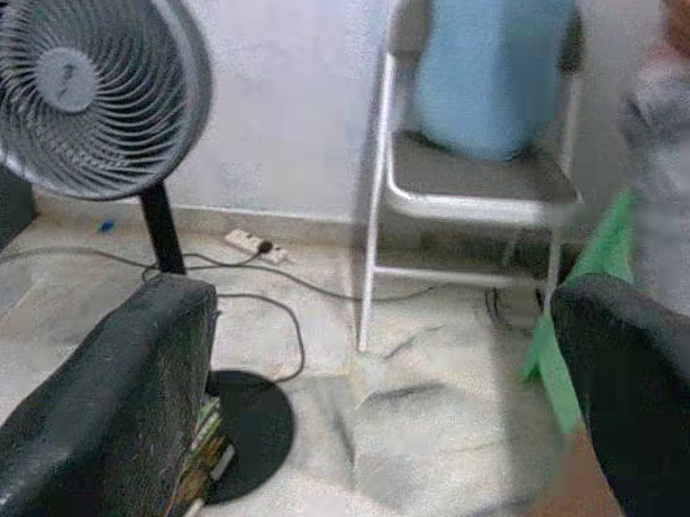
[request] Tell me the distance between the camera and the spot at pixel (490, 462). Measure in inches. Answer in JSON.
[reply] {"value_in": 35.8}
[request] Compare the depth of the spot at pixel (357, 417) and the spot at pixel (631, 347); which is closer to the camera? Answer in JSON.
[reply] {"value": "spot at pixel (631, 347)"}
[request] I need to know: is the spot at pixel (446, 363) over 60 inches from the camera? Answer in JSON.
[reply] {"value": false}
